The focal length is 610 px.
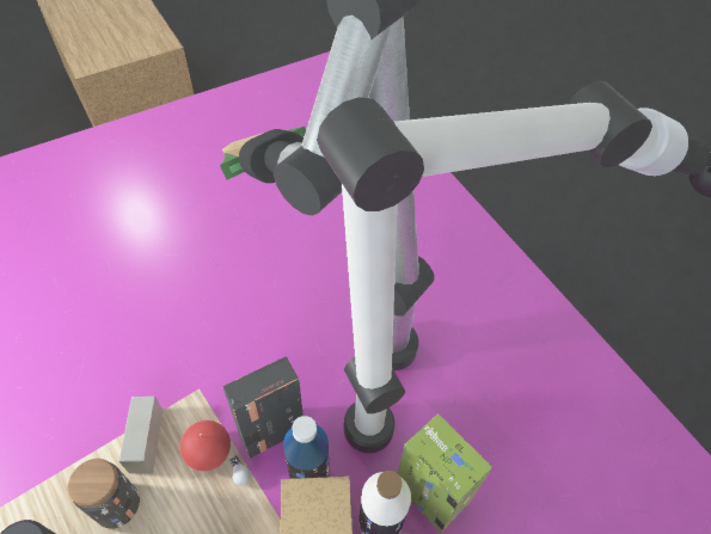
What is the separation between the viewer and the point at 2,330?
104.2 centimetres

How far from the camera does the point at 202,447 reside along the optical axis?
0.866 meters

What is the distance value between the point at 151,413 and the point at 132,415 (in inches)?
1.09

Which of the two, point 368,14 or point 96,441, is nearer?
point 368,14

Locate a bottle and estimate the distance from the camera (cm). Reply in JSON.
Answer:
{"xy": [306, 449], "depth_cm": 77.8}

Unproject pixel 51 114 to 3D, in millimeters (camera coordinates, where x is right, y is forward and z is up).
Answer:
(-1267, 2540, 638)

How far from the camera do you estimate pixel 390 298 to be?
613mm

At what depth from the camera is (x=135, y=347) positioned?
1030mm

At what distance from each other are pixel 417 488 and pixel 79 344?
0.609m

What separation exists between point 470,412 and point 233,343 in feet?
1.340

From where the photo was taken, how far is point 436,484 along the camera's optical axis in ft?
2.516

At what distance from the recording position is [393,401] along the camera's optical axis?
81.5 cm

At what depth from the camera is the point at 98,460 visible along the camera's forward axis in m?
0.801

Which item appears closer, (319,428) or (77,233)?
(319,428)

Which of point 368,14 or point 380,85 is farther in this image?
point 380,85

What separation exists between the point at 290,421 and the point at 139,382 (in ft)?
0.906

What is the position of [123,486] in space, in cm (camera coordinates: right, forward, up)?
(-30.7, 81.0, -29.2)

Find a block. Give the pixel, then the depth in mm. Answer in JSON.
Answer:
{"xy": [141, 435], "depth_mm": 885}

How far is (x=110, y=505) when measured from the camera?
79.2 centimetres

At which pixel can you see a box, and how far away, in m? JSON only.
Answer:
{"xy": [316, 514], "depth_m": 0.798}
